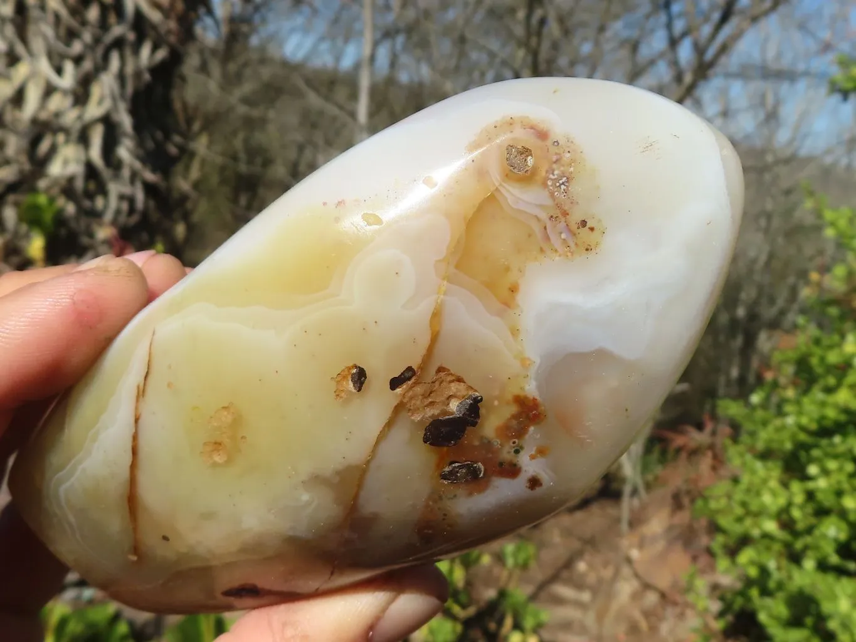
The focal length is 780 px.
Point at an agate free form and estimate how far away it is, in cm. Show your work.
Location: (396, 350)
Edges: (52, 550), (735, 155)
Size in pixels = sqrt((735 - 52)^2 + (550 - 155)^2) = 789 px
Real size: about 12.0 cm
Depth = focal length * real size / size in pixels = 780 * 12.0 / 789 = 11.9 cm
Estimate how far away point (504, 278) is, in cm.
11.6
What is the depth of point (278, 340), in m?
0.117
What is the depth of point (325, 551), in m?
0.128
